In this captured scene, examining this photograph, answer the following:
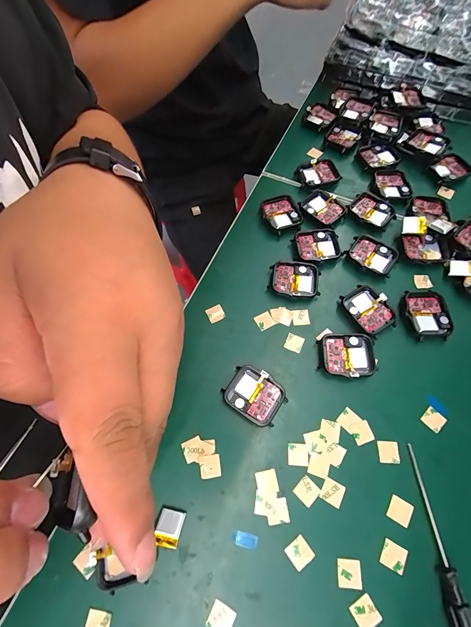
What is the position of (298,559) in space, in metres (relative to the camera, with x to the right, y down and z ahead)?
(0.043, 0.168, 0.199)

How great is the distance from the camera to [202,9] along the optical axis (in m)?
0.306

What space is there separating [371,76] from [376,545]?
1.697 ft

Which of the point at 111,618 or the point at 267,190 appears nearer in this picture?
the point at 111,618

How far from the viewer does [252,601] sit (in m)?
0.190

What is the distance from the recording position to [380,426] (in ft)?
0.763

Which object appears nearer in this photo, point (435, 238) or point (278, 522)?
point (278, 522)

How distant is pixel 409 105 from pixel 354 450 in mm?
407

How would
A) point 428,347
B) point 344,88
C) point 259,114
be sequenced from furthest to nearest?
point 259,114 → point 344,88 → point 428,347

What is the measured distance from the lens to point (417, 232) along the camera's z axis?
0.292m

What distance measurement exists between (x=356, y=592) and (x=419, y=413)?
13.3 cm

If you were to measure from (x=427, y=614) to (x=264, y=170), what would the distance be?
40.5 centimetres

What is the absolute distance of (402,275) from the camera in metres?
0.289

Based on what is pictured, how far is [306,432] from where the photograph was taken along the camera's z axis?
0.759 ft

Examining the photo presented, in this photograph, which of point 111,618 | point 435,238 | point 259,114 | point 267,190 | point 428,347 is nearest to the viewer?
point 111,618

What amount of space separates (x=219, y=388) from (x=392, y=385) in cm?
14.7

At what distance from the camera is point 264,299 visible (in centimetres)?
28.1

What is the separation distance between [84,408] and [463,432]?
280 mm

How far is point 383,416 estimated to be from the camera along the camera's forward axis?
0.236 m

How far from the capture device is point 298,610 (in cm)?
18.8

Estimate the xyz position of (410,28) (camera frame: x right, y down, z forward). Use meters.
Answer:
(0.225, -0.367, 0.373)

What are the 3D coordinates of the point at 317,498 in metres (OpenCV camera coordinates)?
(0.060, 0.136, 0.214)

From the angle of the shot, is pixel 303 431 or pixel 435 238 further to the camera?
pixel 435 238
